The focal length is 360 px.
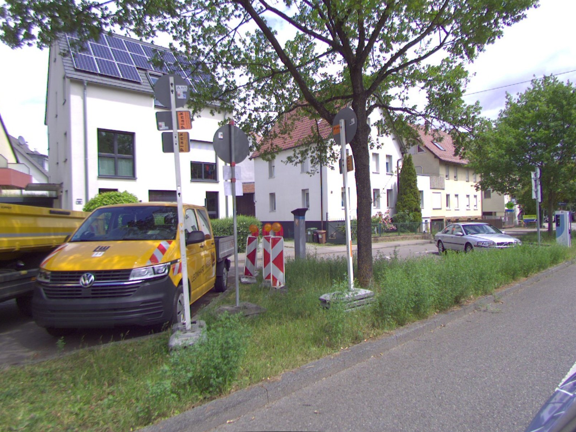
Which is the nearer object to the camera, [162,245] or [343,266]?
[162,245]

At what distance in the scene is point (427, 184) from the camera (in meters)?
34.2

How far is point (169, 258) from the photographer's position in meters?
7.75

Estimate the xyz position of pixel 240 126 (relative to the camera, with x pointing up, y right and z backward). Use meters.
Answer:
(1.34, -0.74, -5.55)

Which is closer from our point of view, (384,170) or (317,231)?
(317,231)

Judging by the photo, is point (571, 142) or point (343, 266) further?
point (571, 142)

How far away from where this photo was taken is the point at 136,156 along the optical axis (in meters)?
17.9

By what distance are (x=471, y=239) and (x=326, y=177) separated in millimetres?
13534

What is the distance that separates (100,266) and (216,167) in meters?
17.0

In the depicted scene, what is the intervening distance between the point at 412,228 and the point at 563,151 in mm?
11212

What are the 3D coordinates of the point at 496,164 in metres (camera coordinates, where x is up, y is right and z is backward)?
(3.39, 14.17, -24.55)

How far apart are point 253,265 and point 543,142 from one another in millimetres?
26922

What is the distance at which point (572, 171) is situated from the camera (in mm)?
21858

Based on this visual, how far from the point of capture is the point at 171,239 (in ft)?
17.0

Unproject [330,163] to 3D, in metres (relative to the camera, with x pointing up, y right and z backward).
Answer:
(1.72, 1.44, -12.18)

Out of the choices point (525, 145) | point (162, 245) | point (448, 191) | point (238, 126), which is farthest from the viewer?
point (448, 191)

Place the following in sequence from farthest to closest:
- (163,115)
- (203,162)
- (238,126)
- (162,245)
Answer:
(203,162) → (238,126) → (162,245) → (163,115)

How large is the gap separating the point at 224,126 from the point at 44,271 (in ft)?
10.3

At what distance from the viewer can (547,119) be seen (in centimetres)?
2196

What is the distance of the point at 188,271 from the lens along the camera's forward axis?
28.6 ft

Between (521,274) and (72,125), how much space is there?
1784cm

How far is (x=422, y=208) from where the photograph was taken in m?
30.4

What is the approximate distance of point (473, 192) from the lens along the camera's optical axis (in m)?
41.9
